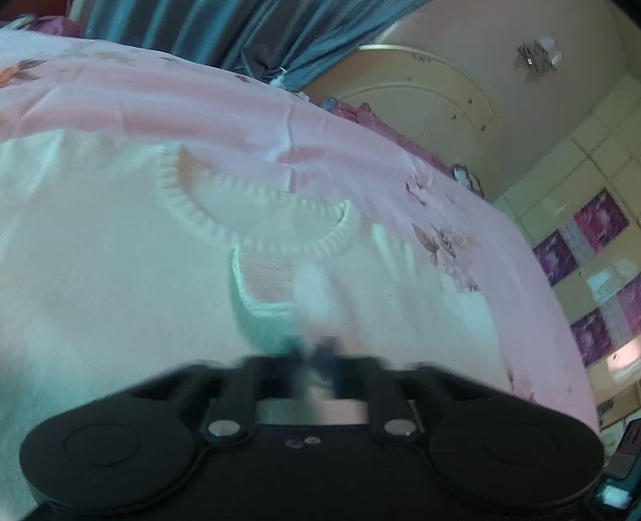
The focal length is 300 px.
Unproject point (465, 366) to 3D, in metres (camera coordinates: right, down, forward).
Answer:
(0.144, 0.089, 0.247)

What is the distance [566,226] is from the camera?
70.94 inches

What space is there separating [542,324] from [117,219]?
695 mm

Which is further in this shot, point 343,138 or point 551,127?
point 551,127

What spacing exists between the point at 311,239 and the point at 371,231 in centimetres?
8.1

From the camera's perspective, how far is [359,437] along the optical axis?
2.28 inches

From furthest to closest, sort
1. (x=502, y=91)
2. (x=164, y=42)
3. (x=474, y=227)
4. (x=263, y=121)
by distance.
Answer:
(x=502, y=91) → (x=164, y=42) → (x=474, y=227) → (x=263, y=121)

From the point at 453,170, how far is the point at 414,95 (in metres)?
0.720

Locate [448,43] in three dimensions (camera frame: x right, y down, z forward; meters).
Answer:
(0.734, -1.237, 1.134)

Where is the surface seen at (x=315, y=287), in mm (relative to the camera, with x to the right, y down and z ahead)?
(1, 10, 191)

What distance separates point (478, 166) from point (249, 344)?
2.385 meters

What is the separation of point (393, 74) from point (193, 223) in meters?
1.583

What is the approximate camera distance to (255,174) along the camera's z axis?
22.7 cm

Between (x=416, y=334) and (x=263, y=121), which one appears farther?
(x=263, y=121)

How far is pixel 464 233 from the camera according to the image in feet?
1.500

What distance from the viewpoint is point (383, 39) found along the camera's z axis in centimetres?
110.8

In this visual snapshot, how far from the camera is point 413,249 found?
30.9 cm

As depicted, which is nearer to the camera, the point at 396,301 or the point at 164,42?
the point at 396,301

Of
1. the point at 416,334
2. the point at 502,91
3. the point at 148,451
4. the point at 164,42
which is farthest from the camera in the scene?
the point at 502,91

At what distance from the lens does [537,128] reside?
168.0 cm

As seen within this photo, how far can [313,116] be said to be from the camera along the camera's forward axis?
355 mm

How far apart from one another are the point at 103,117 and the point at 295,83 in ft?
4.253

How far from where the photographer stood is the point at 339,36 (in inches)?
41.49
